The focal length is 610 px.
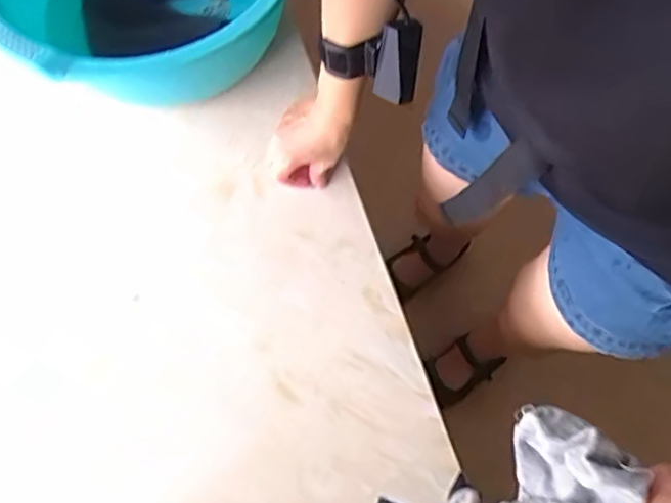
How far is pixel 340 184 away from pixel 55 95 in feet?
3.260

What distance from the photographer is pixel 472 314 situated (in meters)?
1.203

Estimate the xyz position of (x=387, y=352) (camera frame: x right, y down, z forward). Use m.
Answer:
(0.052, 0.099, 0.639)

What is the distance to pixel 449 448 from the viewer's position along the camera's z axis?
0.607 m

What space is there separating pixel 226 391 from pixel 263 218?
0.187 meters

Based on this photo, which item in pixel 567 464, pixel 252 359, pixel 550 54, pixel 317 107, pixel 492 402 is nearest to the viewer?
pixel 550 54

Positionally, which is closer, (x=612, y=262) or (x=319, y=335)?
(x=612, y=262)

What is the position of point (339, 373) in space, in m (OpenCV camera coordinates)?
(0.003, 0.119, 0.636)

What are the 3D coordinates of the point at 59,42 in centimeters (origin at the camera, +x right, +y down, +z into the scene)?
(-32.8, -25.0, 70.1)

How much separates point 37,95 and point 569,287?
1261 millimetres

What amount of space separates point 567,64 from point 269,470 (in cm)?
47.9

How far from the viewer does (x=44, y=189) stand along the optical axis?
1.328m

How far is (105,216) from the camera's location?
144.1 centimetres

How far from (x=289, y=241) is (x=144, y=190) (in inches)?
35.45

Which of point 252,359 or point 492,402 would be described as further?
point 492,402

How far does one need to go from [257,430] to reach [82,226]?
3.074 feet

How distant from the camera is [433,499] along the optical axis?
1.954ft

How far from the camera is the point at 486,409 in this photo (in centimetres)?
121.7

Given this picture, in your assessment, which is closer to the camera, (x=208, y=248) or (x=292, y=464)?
(x=292, y=464)

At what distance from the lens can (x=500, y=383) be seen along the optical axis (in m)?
1.230

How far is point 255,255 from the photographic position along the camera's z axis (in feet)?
2.243

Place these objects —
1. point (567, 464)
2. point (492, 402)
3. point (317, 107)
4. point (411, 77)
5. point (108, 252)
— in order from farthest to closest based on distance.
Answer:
point (108, 252) → point (492, 402) → point (317, 107) → point (411, 77) → point (567, 464)

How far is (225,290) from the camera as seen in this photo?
0.674 meters
